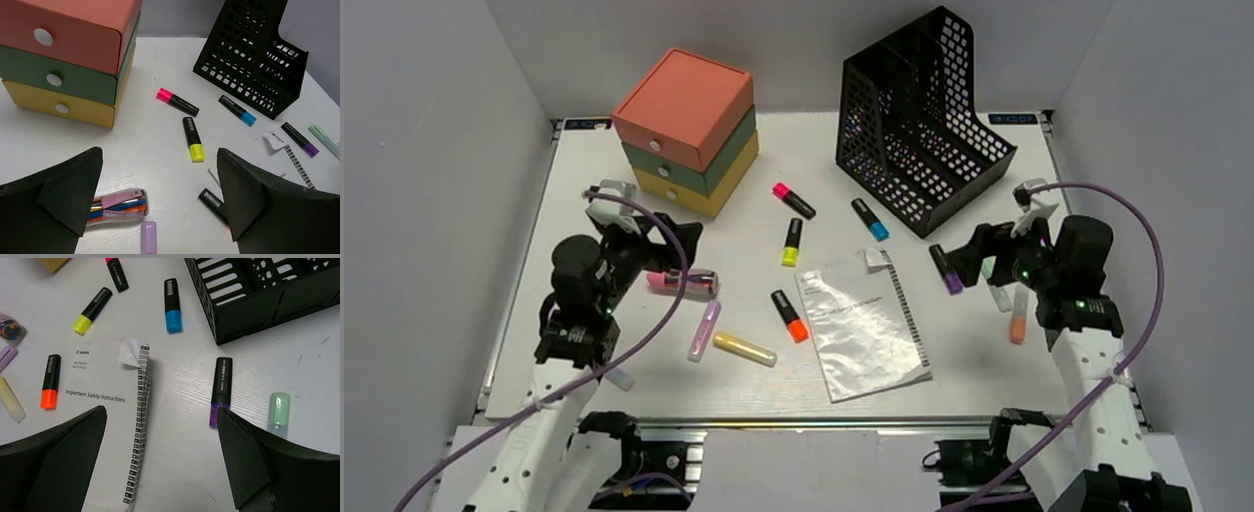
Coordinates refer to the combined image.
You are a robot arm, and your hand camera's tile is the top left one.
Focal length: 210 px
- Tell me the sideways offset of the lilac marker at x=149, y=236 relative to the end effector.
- Left 2.0 cm
